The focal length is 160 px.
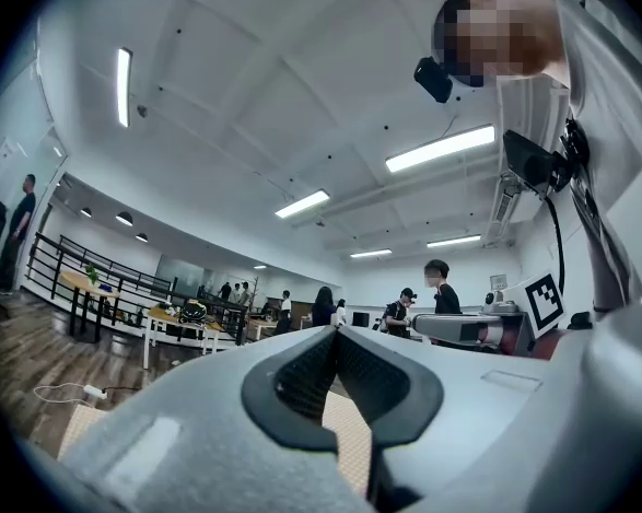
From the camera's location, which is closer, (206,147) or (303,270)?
(206,147)

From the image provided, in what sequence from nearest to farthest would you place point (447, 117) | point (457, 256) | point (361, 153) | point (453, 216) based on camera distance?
1. point (447, 117)
2. point (361, 153)
3. point (453, 216)
4. point (457, 256)

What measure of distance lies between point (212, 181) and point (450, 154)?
471.8cm

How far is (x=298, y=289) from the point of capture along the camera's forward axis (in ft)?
21.64

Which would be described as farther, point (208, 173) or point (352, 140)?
point (208, 173)

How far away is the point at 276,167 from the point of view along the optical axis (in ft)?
9.66

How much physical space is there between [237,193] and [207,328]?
10.132ft

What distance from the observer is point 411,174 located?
2509mm

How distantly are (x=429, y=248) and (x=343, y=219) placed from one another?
108.37 inches

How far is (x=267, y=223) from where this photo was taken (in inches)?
163.87

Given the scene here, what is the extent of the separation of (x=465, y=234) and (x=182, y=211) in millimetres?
6671

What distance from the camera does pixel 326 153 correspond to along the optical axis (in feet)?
8.25

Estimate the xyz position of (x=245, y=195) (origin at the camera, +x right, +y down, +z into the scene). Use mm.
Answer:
(-1899, -1500, 3778)

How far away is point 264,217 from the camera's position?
411.3 centimetres

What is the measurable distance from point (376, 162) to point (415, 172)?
0.73m

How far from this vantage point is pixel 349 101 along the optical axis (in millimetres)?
1626

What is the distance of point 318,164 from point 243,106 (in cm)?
159.7

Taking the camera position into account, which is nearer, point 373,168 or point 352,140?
point 352,140

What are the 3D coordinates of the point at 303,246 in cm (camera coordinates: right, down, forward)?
(-52.9, -29.6, 494.5)

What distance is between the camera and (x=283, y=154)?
103.70 inches

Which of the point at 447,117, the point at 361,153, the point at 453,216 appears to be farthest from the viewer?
the point at 453,216

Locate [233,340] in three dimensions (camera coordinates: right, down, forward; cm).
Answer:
(-201.4, 194.7, 339.4)

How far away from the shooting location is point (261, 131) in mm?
2232
